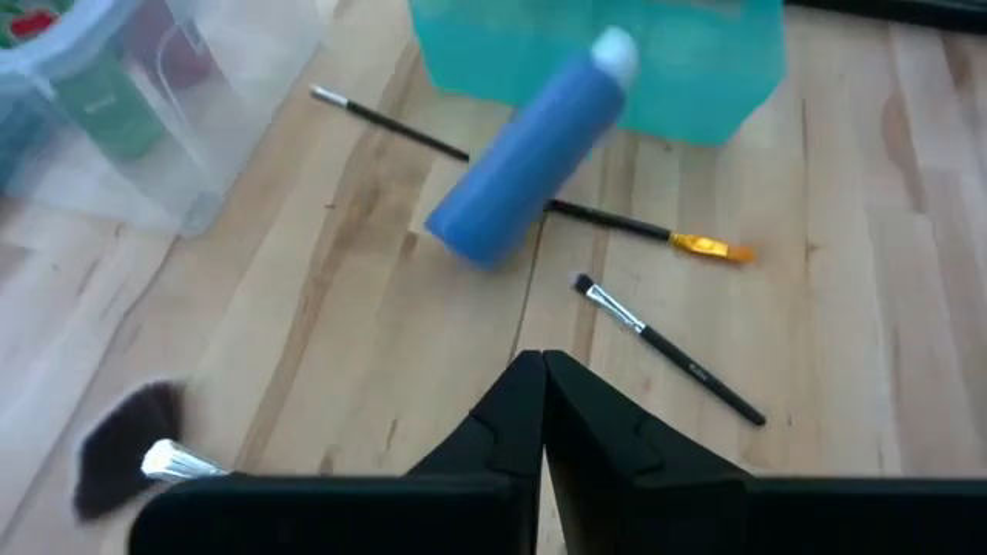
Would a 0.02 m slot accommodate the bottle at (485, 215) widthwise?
no
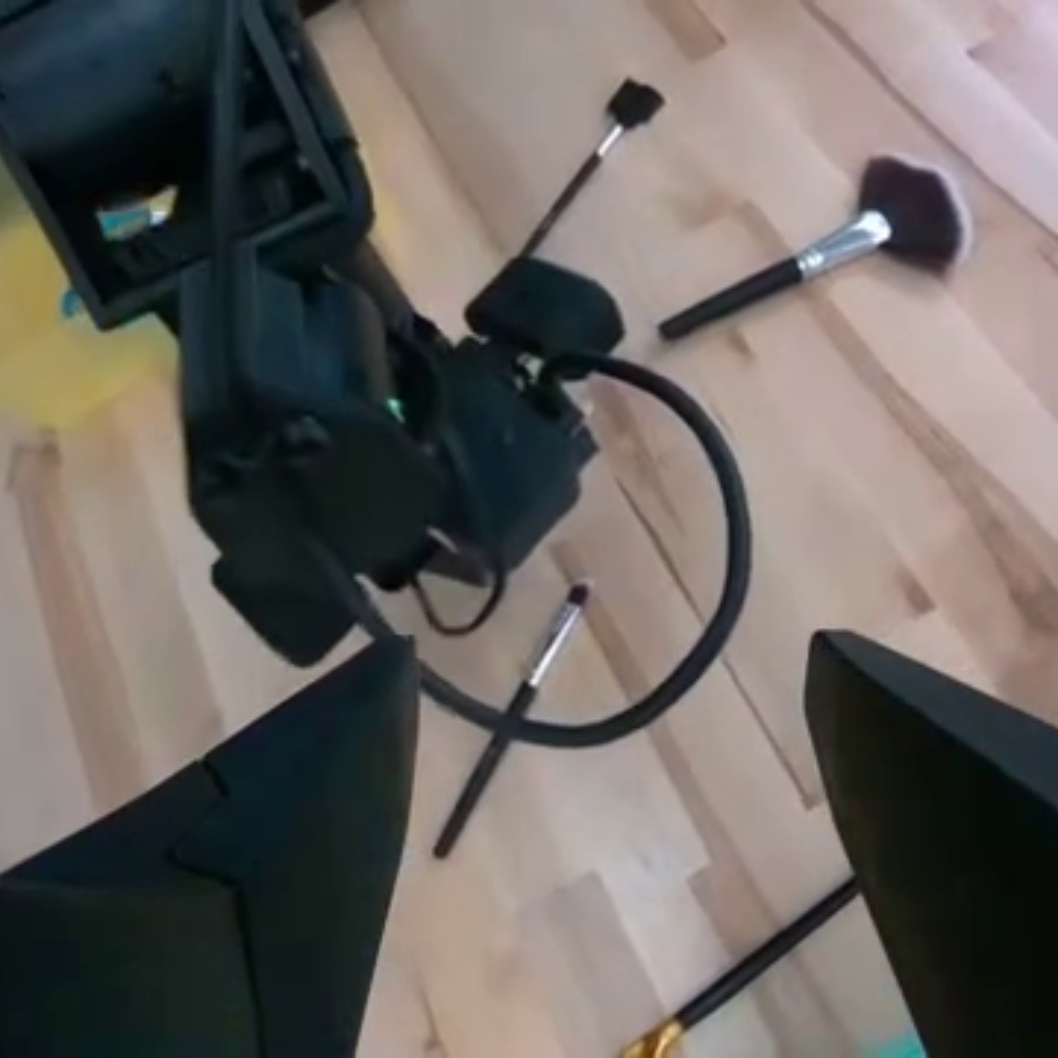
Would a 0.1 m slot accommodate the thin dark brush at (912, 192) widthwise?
yes
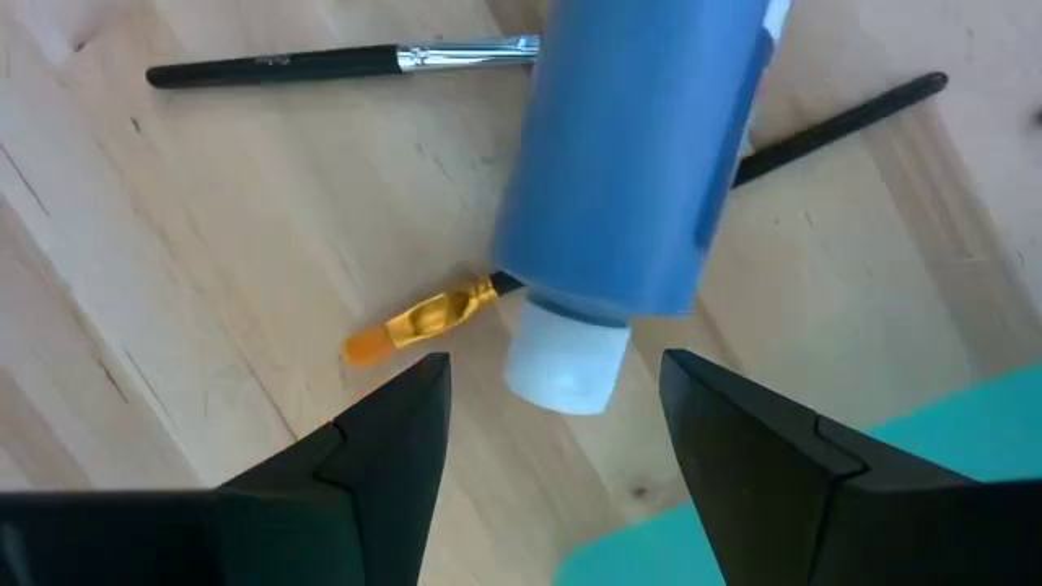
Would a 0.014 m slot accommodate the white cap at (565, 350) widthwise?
no
